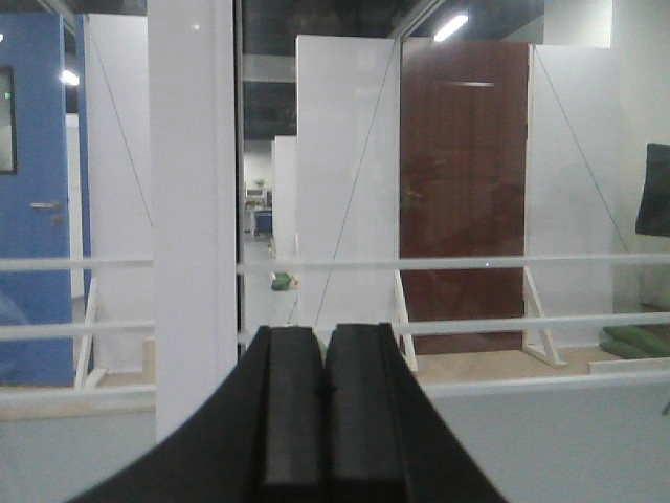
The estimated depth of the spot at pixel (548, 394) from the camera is 604 mm.
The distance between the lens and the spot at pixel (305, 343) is 106 mm.
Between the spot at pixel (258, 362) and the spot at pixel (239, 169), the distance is 452 mm.
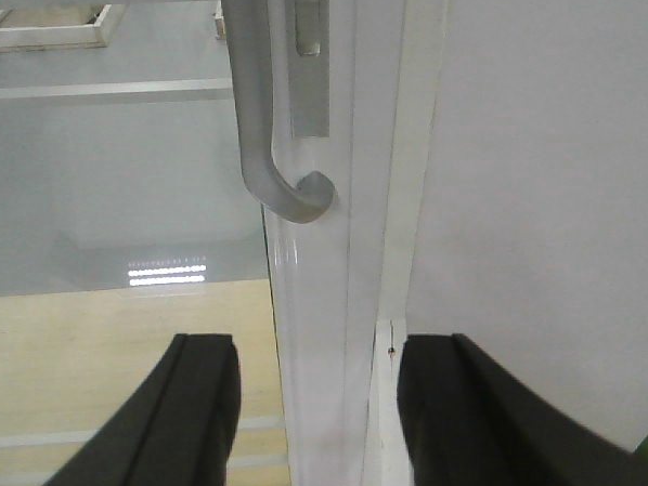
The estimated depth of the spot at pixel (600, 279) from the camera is 556 mm.
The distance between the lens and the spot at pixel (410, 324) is 578 mm.
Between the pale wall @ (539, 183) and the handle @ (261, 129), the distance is 257 mm.
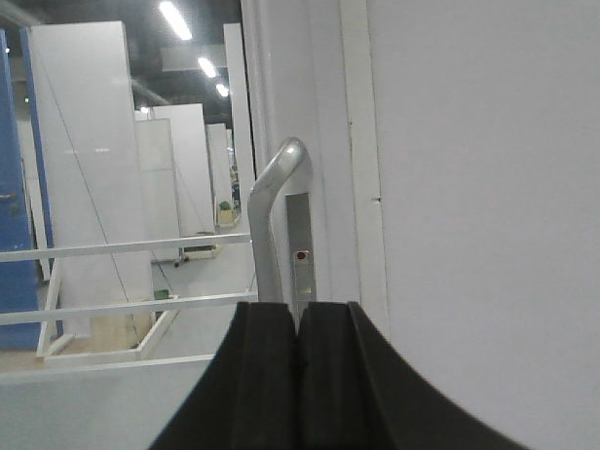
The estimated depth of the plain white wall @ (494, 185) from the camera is 528 mm.
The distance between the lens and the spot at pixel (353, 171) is 521 mm.
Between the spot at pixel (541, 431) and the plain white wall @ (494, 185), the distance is 307 mm.
